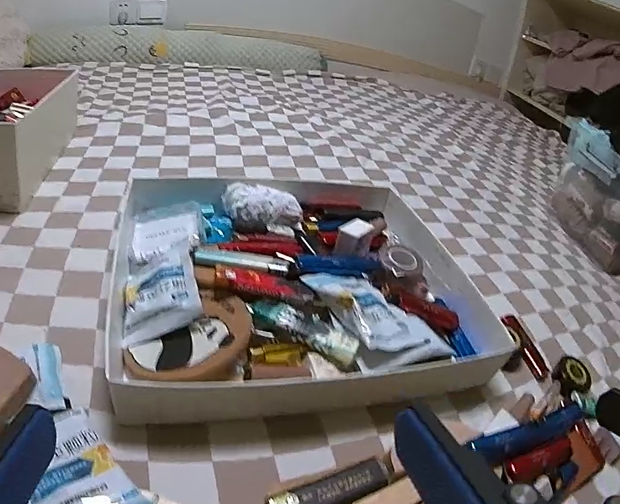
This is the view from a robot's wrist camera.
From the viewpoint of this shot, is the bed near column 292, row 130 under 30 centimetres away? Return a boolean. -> false
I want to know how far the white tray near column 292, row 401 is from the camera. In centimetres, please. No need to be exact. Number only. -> 25
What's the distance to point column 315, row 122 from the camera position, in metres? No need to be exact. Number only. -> 0.79
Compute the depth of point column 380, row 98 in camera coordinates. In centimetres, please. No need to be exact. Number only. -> 109
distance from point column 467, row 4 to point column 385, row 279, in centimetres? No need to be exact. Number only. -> 149
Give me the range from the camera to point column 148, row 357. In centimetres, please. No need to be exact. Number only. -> 25
